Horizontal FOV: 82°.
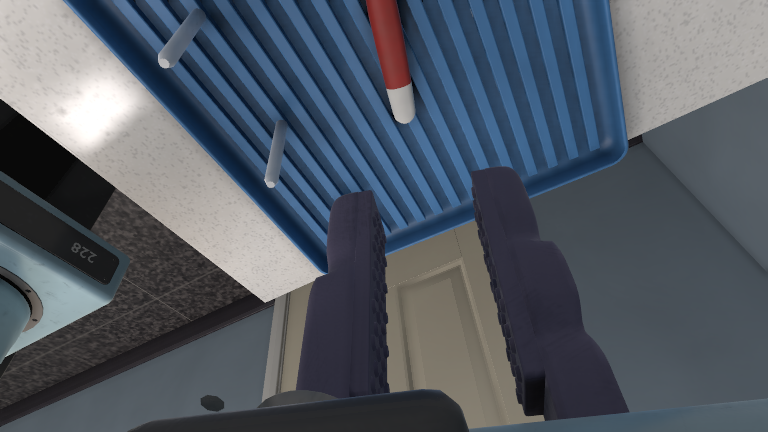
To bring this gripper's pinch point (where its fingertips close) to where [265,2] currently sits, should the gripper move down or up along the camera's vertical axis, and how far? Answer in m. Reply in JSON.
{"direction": "up", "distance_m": 0.105}

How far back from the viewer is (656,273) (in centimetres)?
103.8

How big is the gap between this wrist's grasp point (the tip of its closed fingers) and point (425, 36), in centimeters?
15.0

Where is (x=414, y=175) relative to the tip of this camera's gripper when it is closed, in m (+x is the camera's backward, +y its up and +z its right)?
(-0.175, 0.026, 0.021)

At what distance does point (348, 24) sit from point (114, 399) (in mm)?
2099

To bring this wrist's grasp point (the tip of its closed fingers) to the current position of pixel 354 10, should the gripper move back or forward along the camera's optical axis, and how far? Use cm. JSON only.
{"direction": "forward", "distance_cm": 10.3}

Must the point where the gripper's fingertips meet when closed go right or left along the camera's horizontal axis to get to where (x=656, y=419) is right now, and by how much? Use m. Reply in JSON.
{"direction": "right", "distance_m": 0.032}

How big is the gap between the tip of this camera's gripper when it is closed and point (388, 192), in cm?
18.9

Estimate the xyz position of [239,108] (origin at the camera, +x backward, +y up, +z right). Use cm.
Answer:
(-25.3, 6.2, -8.3)

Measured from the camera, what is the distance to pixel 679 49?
0.846 ft

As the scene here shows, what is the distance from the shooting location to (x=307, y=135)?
0.27m

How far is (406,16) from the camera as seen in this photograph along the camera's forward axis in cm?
23.1

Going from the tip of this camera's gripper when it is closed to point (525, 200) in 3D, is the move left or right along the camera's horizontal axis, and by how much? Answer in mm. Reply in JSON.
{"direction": "right", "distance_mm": 32}

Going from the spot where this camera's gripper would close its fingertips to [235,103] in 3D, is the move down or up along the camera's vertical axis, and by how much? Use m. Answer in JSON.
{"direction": "up", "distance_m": 0.063}

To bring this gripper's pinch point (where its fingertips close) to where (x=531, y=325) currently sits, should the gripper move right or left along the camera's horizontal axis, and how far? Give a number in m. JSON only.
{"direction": "right", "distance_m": 0.026}

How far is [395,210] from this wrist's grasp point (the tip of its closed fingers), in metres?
0.20

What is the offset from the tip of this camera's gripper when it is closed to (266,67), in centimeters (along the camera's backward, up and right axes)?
(-11.9, 7.9, -6.3)

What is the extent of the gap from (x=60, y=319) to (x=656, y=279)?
1.15 metres

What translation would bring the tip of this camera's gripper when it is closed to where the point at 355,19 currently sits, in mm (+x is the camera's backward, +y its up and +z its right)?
(-106, 99, -14)

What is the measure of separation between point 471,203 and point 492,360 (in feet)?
2.93
